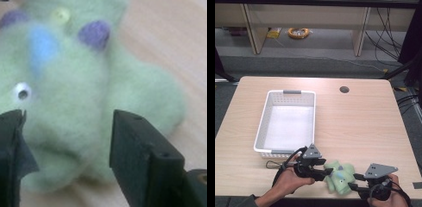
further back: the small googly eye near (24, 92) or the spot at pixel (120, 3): The spot at pixel (120, 3)
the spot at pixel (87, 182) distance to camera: 6 inches
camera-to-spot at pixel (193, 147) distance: 6 inches
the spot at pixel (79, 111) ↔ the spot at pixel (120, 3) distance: 3 inches
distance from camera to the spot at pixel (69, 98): 4 inches
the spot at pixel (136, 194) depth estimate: 3 inches
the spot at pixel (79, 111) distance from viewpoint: 5 inches
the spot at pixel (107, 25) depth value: 5 inches
